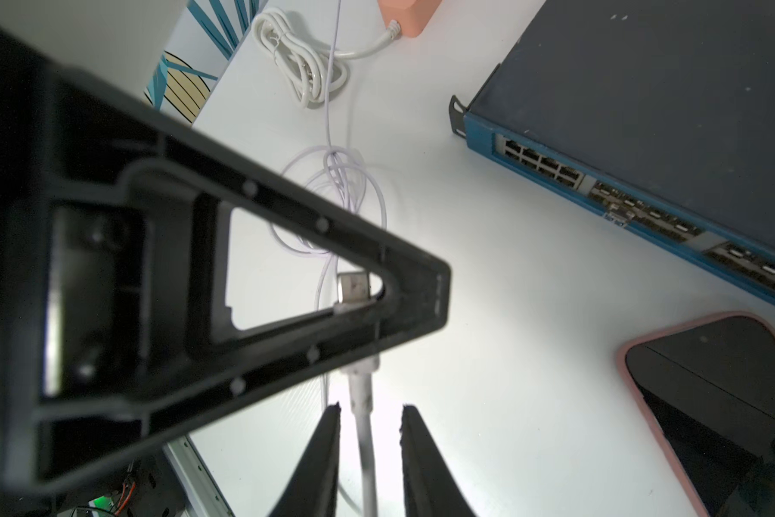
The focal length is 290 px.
Operator: Sideways distance, fingertips to the phone in centimeters?
Robot: right: 19.2
Operator: Compute the distance along the gripper's forward axis from the finger tips to the phone. In centimeters, please. Number only.
Robot: 6.0
